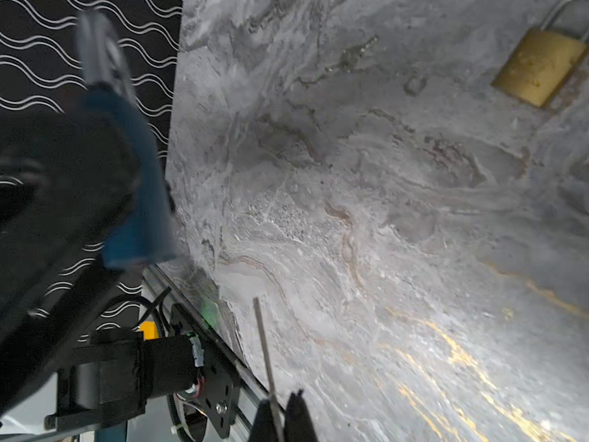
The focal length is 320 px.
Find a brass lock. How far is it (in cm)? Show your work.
Position in the image: (547, 56)
Opposite edges: (536, 27), (579, 60)
Apparent span = √((579 − 536)² + (60 − 27)²) = 54 px
Actual span ≈ 2.2 cm
Depth = focal length × actual span ÷ apparent span = 320 × 2.2 ÷ 54 = 13.0 cm
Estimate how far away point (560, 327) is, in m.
0.133
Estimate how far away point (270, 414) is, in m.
0.084
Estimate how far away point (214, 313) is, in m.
0.390
